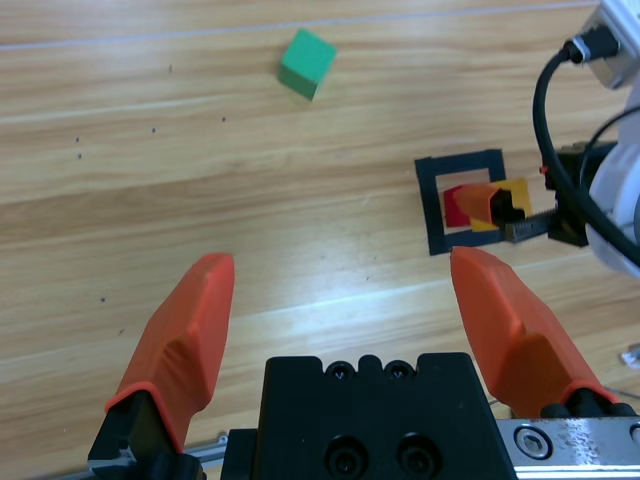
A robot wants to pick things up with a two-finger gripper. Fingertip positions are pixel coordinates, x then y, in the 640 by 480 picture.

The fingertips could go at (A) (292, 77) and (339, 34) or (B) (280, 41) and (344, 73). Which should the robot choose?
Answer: B

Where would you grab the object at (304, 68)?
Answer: [[277, 54], [333, 87]]

